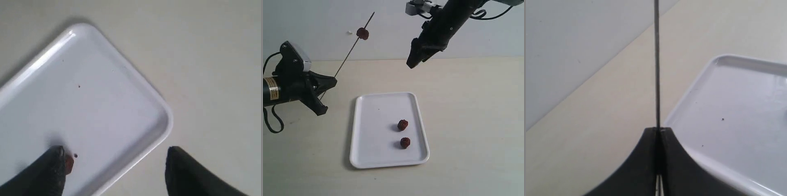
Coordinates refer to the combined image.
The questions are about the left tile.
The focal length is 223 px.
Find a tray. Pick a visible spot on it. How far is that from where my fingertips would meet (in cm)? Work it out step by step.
Where the fingertips would meet: pixel (114, 159), depth ≈ 12.0 cm
Tray: pixel (106, 113), depth ≈ 28.5 cm
Forward = object depth − fingertip depth = 28.5 − 12.0 = 16.5 cm
Right of the fingertips ≈ -1.0 cm
Down from the fingertips ≈ -1.4 cm
Straight-line distance = √(forward² + right² + down²) = √(16.5² + (-1.0)² + (-1.4)²) = 16.6 cm
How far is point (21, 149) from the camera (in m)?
0.301
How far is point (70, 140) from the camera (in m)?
0.290
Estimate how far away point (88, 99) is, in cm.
29.2
